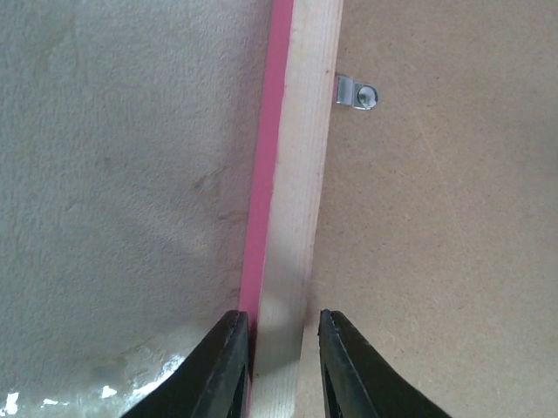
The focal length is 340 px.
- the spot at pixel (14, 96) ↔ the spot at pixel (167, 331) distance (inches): 2.9
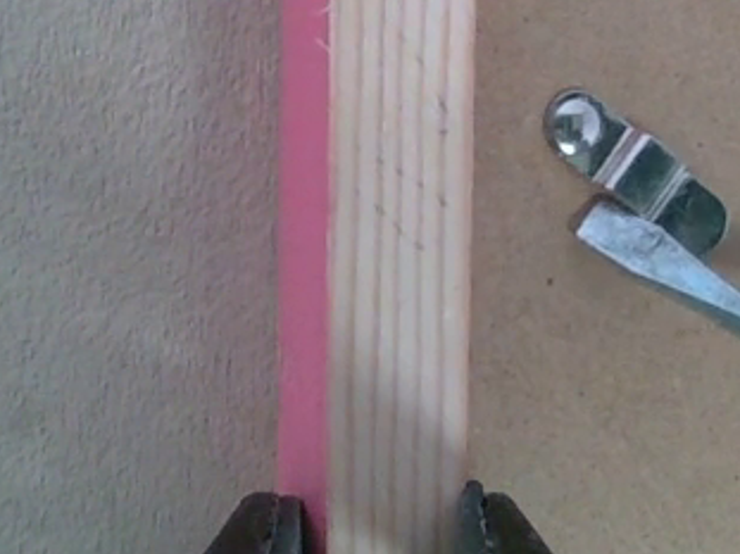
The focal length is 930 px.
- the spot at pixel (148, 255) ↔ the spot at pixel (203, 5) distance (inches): 1.0
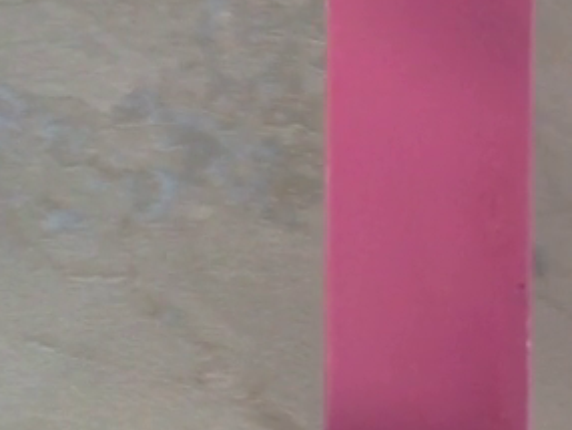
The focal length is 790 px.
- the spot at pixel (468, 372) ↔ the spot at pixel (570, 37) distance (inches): 5.1
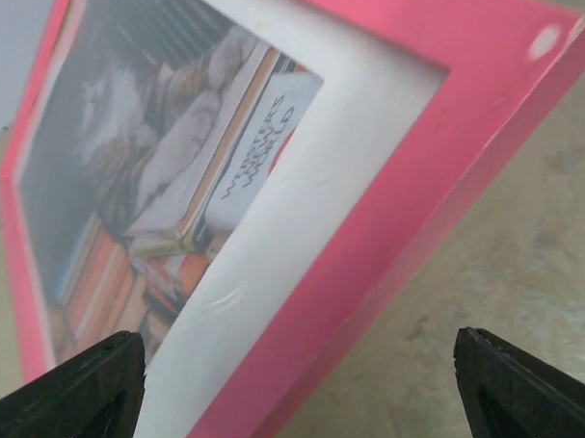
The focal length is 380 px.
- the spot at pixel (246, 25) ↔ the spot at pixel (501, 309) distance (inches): 7.6
